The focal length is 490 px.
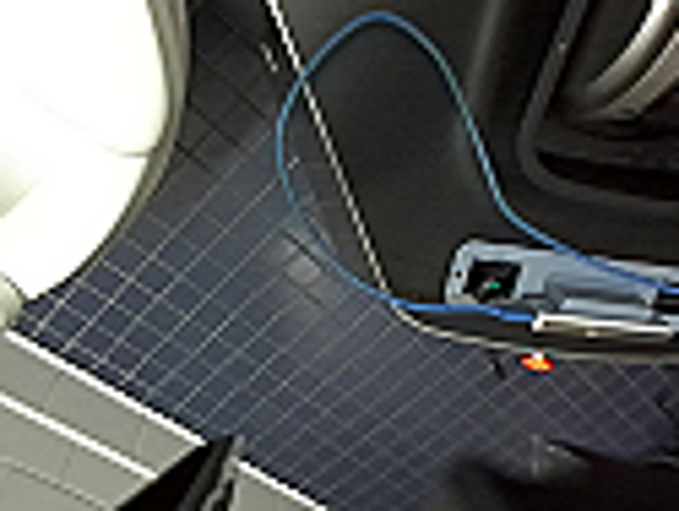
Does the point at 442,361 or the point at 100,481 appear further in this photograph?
the point at 442,361

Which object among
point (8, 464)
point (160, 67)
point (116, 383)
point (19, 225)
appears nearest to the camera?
point (160, 67)

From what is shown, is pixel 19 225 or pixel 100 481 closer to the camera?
pixel 19 225

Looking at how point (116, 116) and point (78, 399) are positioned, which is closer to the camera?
point (116, 116)

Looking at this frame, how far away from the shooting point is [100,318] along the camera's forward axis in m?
0.717

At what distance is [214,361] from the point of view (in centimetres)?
78.3

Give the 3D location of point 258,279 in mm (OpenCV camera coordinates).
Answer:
(-125, 37, 730)

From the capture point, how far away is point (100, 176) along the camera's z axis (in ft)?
0.728

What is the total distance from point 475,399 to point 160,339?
22.37 inches

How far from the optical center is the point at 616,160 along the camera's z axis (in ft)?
1.326

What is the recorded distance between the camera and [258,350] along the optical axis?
0.785m

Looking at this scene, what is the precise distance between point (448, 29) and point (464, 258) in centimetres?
15.7

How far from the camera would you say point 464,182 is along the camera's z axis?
0.350 meters

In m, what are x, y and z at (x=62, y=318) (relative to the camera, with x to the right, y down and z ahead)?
(-0.423, 0.095, 0.707)

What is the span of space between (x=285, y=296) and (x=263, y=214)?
13.8 cm

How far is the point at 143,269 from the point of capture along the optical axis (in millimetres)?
694

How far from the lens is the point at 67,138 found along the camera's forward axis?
8.42 inches

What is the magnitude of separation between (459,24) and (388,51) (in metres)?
0.047

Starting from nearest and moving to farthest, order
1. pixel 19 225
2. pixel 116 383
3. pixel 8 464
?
pixel 19 225 < pixel 8 464 < pixel 116 383

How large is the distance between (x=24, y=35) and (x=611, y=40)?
284mm

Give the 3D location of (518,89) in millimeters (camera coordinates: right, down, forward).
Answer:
(114, -106, 323)

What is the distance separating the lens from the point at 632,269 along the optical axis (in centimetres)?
39.2

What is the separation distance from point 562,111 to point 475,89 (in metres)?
0.055
